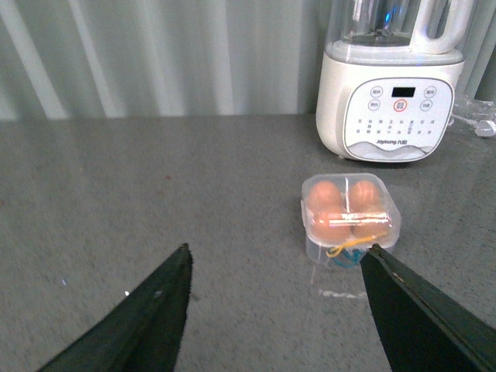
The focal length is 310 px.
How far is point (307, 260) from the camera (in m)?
0.356
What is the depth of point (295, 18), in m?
0.636
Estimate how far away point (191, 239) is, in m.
0.391
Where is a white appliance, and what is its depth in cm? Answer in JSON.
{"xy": [390, 77], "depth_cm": 43.1}
